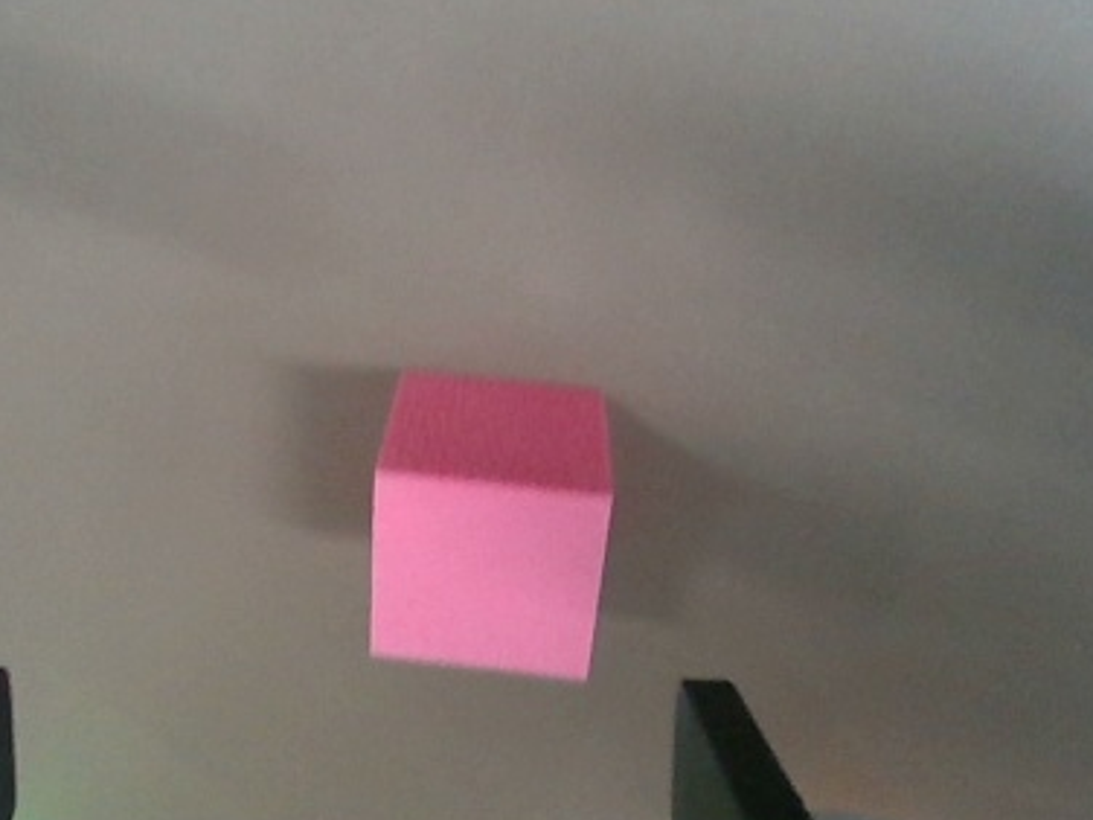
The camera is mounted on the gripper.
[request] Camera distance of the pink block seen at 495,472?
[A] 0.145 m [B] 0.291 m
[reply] [B]
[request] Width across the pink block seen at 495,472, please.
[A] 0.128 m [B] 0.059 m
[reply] [B]
